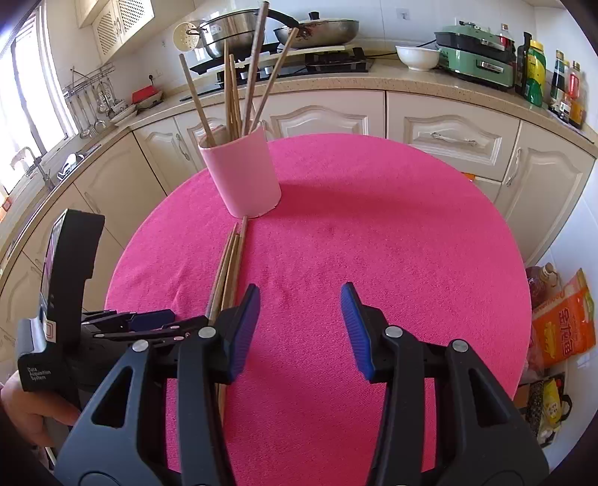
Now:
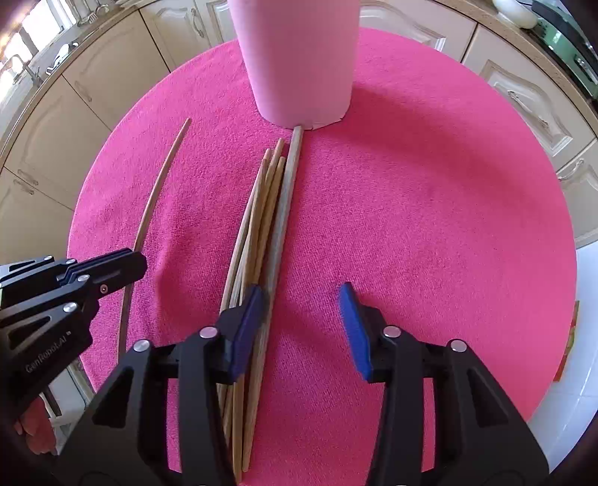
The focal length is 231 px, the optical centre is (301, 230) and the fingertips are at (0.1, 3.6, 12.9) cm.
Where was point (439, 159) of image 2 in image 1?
[339, 209]
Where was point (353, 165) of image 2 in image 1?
[282, 229]
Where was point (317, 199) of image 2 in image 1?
[262, 251]
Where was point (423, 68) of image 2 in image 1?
[334, 153]
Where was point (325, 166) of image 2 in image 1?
[266, 234]
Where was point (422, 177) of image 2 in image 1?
[325, 223]
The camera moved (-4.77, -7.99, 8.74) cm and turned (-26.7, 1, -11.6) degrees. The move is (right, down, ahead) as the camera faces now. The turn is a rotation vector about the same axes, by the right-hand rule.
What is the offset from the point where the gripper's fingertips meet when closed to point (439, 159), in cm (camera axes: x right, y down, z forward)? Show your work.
Match in image 1: (339, 209)
Lens distortion: too large to triangulate
Depth ≈ 14.6 cm
Right of the camera ≈ 10.5 cm
Down from the camera ≈ -5.4 cm
From the fingertips = (right, down, depth) − fingertips = (10.5, -5.4, 14.6) − (0.1, 3.6, 12.9) = (10.4, -9.0, 1.7) cm
Between the fingers? no
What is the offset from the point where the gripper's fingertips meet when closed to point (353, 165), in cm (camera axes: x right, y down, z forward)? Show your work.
Match in image 1: (282, 229)
Lens distortion: small
Without the rotation = (282, 229) rotated by (26.7, -1, 11.6) degrees = (288, 108)
Disparity in x = 288 − 353 = -65 px
Pixels from centre = 288 − 301 = -13 px
Depth = (focal length × move right − pixels from centre × move ahead) / disparity = (231 × (-4.77) − (-13) × 8.74) / (-65) = (-1101.87 − (-113.62)) / (-65) = -988.25 / (-65) = 15.2 cm
Right of the camera ≈ 3.6 cm
Down from the camera ≈ -4.5 cm
From the fingertips = (right, down, depth) − fingertips = (3.6, -4.5, 15.2) − (0.1, 3.6, 12.9) = (3.5, -8.1, 2.3) cm
Between the fingers? no
